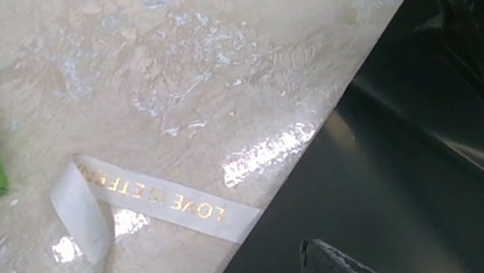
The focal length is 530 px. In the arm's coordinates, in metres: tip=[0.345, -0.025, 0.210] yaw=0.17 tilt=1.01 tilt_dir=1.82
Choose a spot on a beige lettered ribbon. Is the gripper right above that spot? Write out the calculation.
Beige lettered ribbon: pixel (90, 180)
Spot straight below the gripper: (194, 250)
Error right in the picture ≈ -0.068 m
Error up in the picture ≈ 0.045 m
Picture right, in the arm's axes = (cos(yaw), sin(yaw)) = (cos(0.17), sin(0.17)) = (0.986, 0.169)
Picture up, in the arm's axes = (-sin(yaw), cos(yaw)) = (-0.169, 0.986)
Move = error right × picture right + error up × picture up = -0.068 × (0.986, 0.169) + 0.045 × (-0.169, 0.986) = (-0.075, 0.033) m
New position = tip + move = (0.345, -0.025) + (-0.075, 0.033) = (0.270, 0.008) m
Distance to move = √((-0.075)² + 0.033²) = 0.082 m
Lined up (within 0.02 m)? 0.082 ≥ 0.02, so no
